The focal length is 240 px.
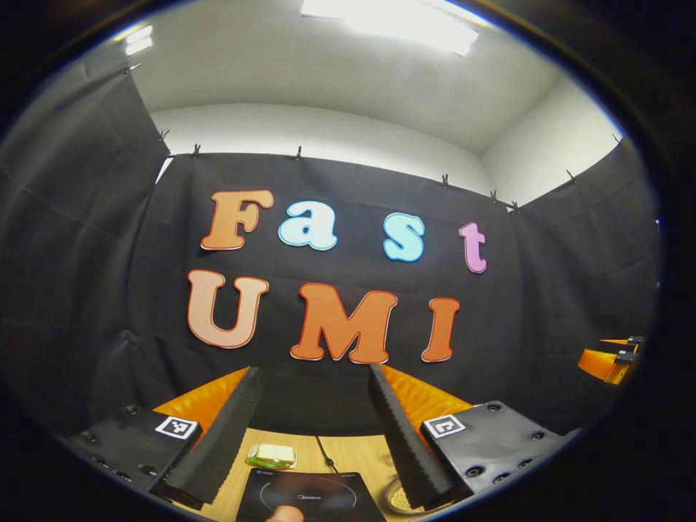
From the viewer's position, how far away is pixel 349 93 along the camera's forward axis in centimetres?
227.9

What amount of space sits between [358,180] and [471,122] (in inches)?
109.47

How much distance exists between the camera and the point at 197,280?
69.4 centimetres

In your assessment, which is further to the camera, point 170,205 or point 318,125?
point 318,125

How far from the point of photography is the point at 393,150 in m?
2.53

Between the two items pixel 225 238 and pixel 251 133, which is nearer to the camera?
pixel 225 238

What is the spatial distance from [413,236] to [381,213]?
0.17 m

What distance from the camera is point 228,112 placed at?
2.25m

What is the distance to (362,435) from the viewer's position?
654 millimetres

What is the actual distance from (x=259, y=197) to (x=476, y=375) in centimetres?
124.4

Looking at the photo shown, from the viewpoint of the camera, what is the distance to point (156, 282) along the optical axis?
2.104ft

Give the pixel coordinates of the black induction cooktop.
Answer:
[310,496]

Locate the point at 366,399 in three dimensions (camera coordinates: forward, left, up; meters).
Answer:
(0.701, -0.091, -0.561)

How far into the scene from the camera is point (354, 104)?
2.48 metres

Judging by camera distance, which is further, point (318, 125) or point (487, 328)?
point (318, 125)

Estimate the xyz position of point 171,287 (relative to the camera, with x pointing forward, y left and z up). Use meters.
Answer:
(0.668, 0.642, -0.113)

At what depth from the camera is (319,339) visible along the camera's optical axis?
0.73 metres

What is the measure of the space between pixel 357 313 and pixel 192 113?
366.3cm

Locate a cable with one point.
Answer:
(326, 457)
